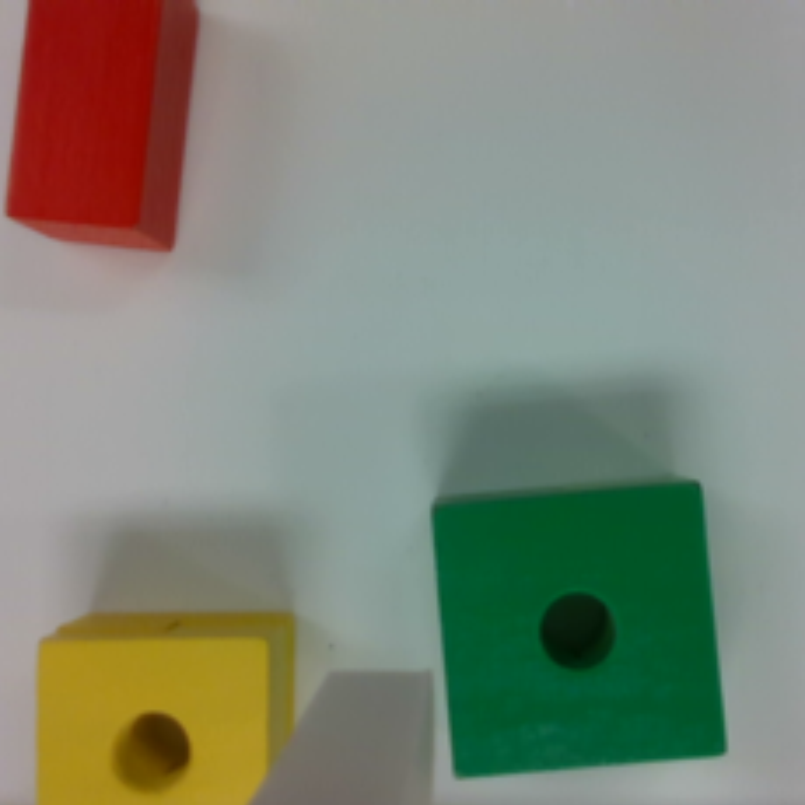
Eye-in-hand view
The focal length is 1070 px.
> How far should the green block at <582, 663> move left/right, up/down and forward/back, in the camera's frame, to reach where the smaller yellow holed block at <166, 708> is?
left: 8.5 centimetres, down: 0.8 centimetres, back: 0.6 centimetres
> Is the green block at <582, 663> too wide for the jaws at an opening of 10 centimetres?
no
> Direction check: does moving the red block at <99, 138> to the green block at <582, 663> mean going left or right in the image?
right
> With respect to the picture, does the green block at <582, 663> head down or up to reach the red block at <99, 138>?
up
